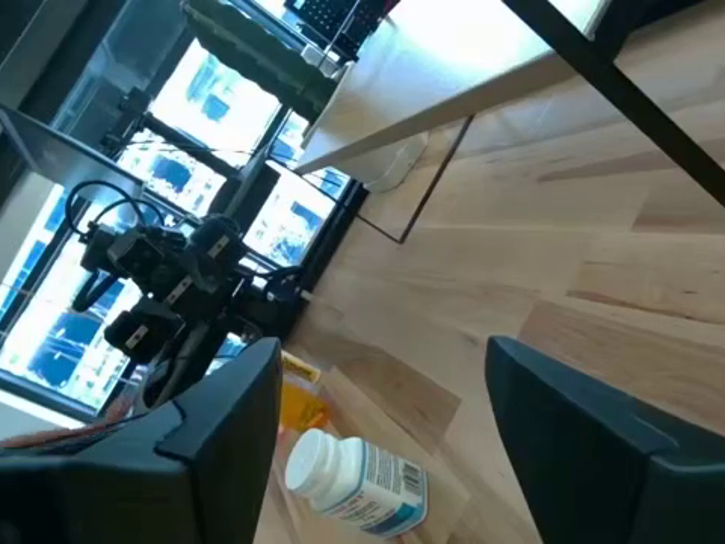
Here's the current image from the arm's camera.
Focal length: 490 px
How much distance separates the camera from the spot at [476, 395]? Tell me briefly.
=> About 33.6 centimeters.
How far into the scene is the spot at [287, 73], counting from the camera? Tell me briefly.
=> The camera is 64.6 centimeters from the spot at [287, 73].
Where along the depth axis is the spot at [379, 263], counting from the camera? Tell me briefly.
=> The spot at [379, 263] sits about 60.3 centimeters away.
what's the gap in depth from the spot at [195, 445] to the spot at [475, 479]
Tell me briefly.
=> 23.6 centimeters, approximately.
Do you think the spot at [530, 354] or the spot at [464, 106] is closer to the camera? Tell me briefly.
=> Closer: the spot at [530, 354]
